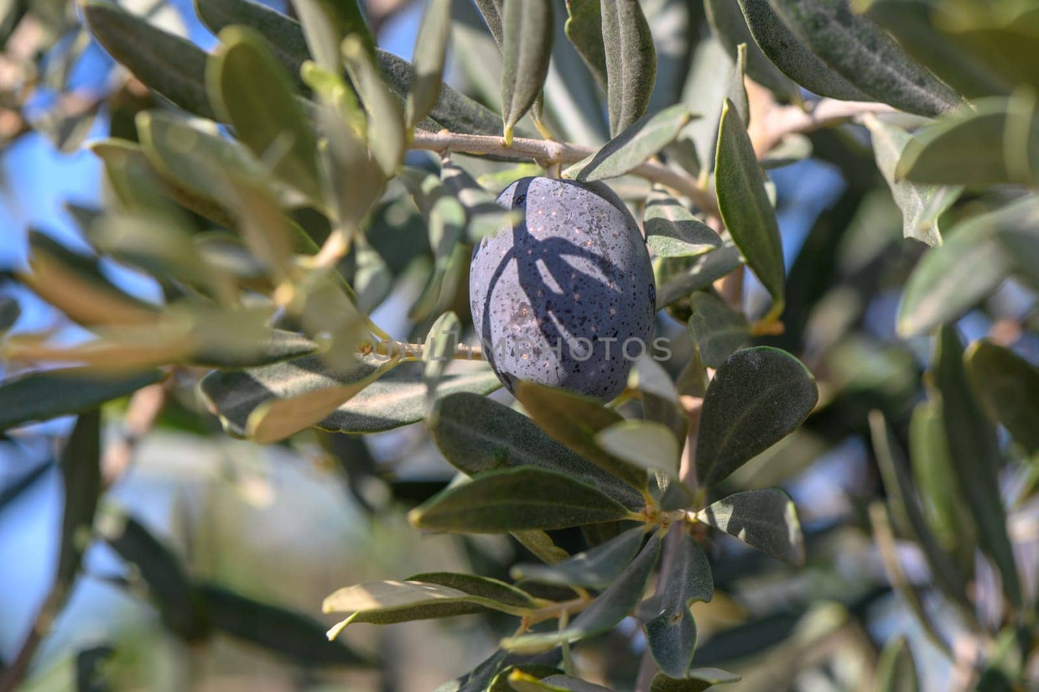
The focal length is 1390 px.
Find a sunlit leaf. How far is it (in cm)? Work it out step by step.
Pixel: (748, 205)
Endpoints: (725, 101), (777, 315)
Size in the image = √((777 - 725)² + (315 - 101)²) = 220 px
Real size ≈ 2.4 cm
Depth = focal length · real size / size in the image = 1390 · 2.4 / 220 = 15.2 cm
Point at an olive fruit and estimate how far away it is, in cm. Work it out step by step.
Pixel: (564, 288)
Endpoints: (556, 180), (571, 390)
Size in the image = √((571 - 556)² + (390 - 180)²) = 211 px
Real size ≈ 2.2 cm
Depth = focal length · real size / size in the image = 1390 · 2.2 / 211 = 14.5 cm
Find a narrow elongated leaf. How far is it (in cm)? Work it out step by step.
Pixel: (975, 457)
Endpoints: (939, 331), (1014, 603)
Size in the image = √((1014 - 939)² + (603 - 331)²) = 282 px
Real size ≈ 4.0 cm
Depth = focal length · real size / size in the image = 1390 · 4.0 / 282 = 19.7 cm
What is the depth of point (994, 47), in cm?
11.4
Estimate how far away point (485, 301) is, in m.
0.148
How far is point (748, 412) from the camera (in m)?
0.149
